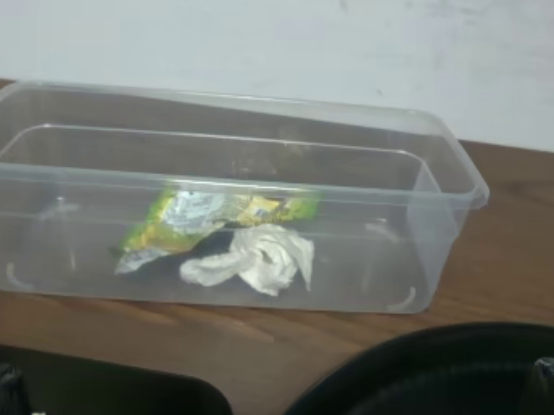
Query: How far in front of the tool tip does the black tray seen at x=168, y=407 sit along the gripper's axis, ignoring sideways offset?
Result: 11.2 cm
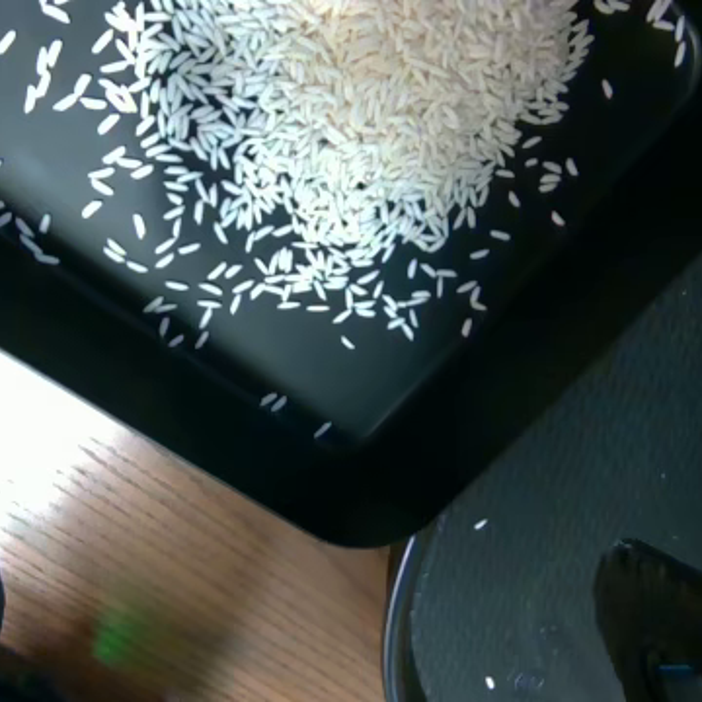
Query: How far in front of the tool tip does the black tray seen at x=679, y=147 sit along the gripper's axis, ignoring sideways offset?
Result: 12.3 cm
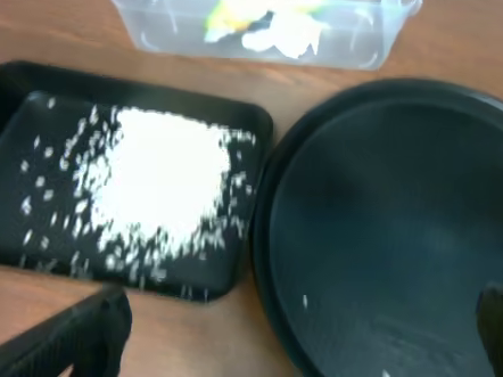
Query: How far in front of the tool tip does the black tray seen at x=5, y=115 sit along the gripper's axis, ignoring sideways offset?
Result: 27.3 cm
